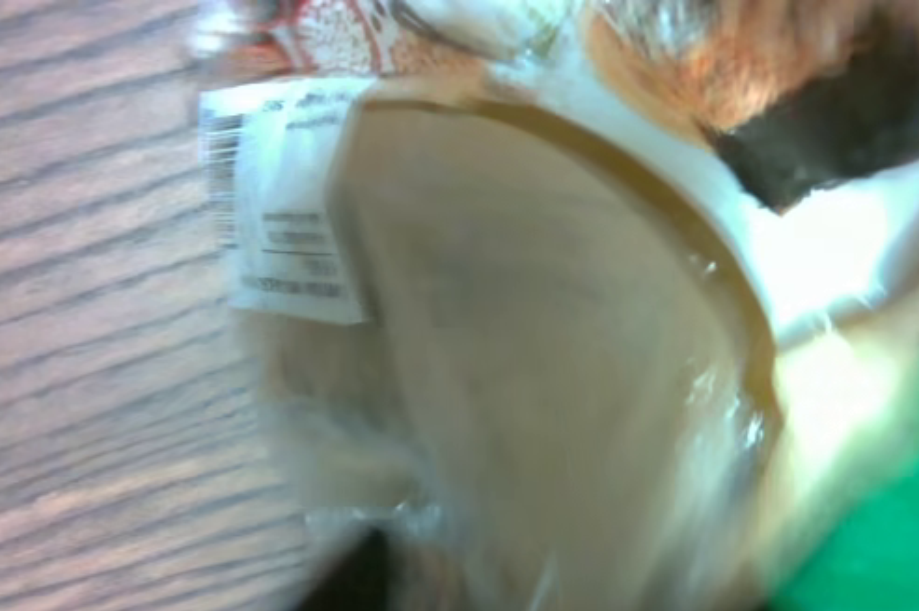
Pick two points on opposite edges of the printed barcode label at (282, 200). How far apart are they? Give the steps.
Real size ≈ 5.3 cm
Endpoints: (280, 312), (286, 83)
Apparent size = √((286 − 280)² + (312 − 83)²) = 229 px
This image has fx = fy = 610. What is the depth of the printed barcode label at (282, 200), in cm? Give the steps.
Depth = focal length × real size / apparent size = 610 × 5.3 / 229 = 14.1 cm
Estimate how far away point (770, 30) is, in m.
0.161
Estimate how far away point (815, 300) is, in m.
0.183
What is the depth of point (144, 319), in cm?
14.3
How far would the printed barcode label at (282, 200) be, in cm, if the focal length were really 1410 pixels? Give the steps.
Depth = focal length × real size / apparent size = 1410 × 5.3 / 229 = 32.6 cm
